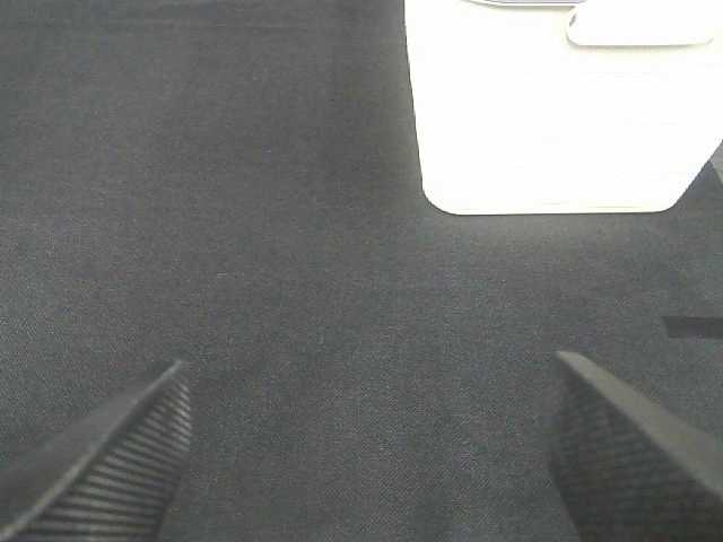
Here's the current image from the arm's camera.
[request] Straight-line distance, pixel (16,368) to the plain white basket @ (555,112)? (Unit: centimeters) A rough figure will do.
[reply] 39 centimeters
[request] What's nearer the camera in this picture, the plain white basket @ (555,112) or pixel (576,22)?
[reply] Pixel (576,22)
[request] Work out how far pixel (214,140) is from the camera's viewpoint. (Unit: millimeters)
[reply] 526 millimeters
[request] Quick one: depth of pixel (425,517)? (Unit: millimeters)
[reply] 326 millimeters
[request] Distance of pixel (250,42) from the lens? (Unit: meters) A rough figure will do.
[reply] 0.63 meters
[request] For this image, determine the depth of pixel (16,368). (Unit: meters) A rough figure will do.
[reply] 0.38 meters
